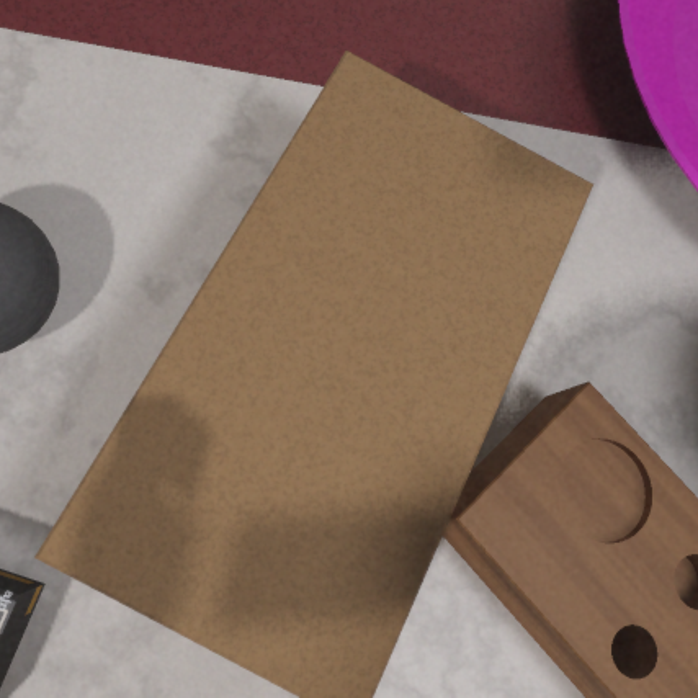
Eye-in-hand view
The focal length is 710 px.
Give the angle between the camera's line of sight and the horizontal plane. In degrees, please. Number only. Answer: 75
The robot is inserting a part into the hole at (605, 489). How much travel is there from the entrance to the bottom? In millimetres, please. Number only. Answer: 4
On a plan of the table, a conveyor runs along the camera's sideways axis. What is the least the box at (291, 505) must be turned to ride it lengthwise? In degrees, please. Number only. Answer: 63
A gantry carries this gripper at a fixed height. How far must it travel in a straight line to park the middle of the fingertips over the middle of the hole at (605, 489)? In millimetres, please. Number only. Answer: 85
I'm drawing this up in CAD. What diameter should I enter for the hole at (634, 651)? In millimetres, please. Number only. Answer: 13
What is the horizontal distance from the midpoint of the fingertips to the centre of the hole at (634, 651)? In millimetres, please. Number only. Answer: 93
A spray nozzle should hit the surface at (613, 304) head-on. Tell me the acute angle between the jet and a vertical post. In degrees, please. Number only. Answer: 0
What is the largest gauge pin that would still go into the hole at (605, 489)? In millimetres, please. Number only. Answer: 28
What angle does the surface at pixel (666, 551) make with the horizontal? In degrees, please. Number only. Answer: 0
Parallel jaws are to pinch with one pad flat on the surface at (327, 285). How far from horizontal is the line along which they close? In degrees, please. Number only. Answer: 90
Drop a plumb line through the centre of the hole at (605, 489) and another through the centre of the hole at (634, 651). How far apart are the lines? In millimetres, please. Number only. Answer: 40
